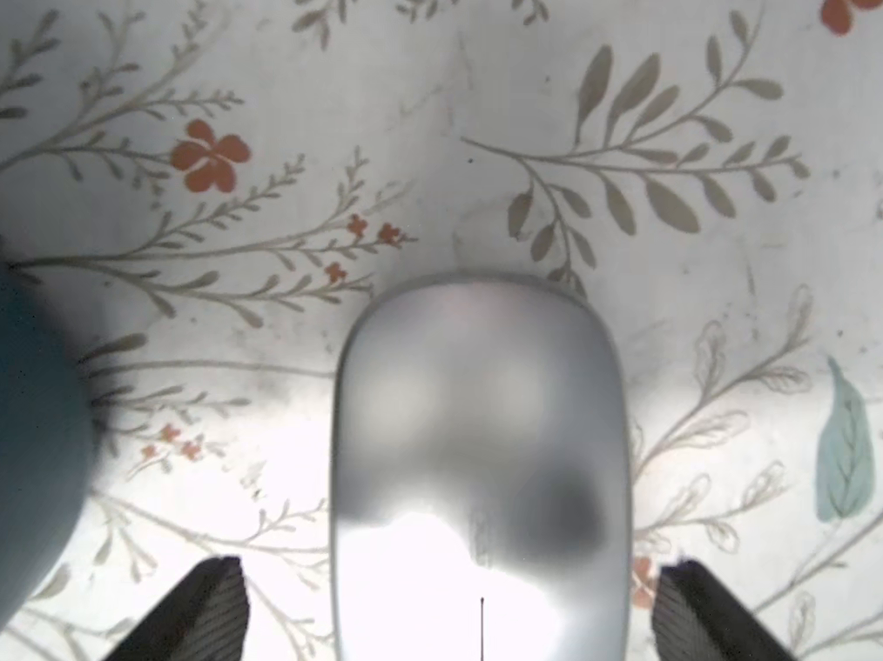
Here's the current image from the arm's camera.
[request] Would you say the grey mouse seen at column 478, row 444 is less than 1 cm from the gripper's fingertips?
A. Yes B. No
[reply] B
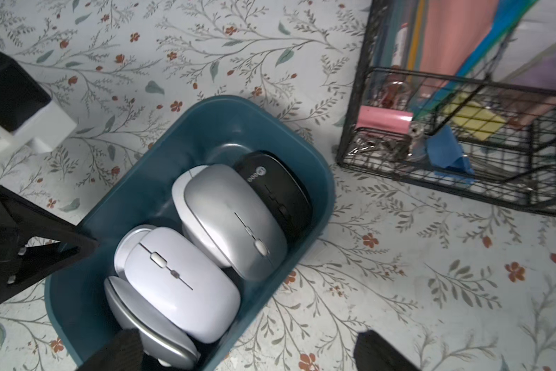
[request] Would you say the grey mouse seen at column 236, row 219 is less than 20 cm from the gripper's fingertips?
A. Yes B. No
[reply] A
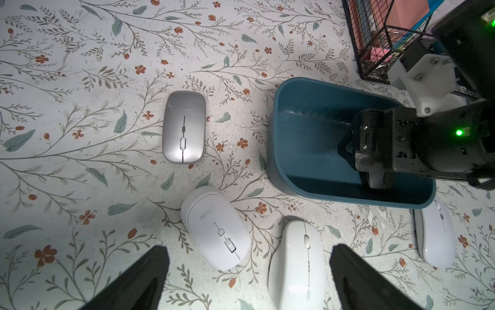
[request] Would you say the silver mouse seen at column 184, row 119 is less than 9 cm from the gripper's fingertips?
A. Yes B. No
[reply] B
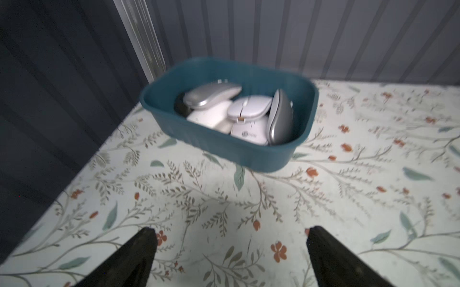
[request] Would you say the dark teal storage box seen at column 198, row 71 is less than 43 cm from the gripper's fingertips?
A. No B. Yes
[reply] B
